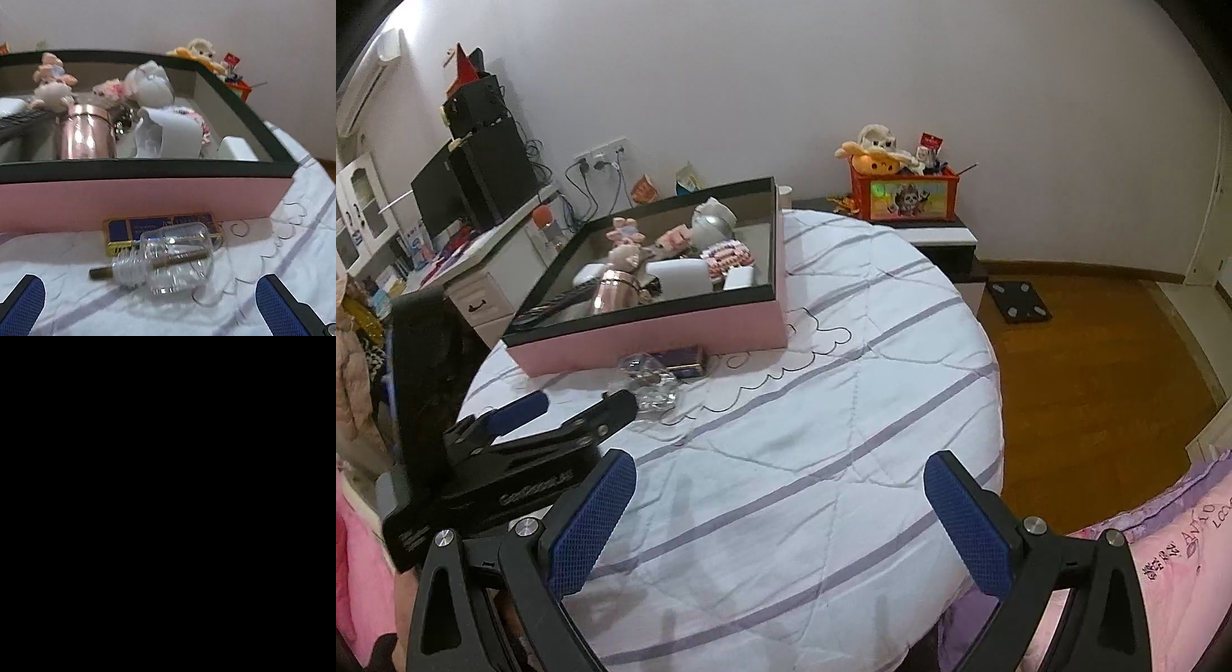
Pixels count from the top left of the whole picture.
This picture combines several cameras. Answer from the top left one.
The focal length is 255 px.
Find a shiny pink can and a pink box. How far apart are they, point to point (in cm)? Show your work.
Shiny pink can: pixel (88, 132), depth ~ 16.1 cm
Pink box: pixel (96, 200), depth ~ 15.0 cm
Offset across the image ~ 4.6 cm
Depth offset = 16.1 - 15.0 = 1.1 cm
Total distance = sqrt(offset across the image**2 + depth offset**2) = sqrt(4.6**2 + 1.1**2) = 4.7 cm
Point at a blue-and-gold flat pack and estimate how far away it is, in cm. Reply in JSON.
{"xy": [121, 230], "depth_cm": 16.1}
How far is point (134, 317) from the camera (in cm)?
13.5
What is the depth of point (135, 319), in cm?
13.5
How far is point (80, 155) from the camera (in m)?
0.15
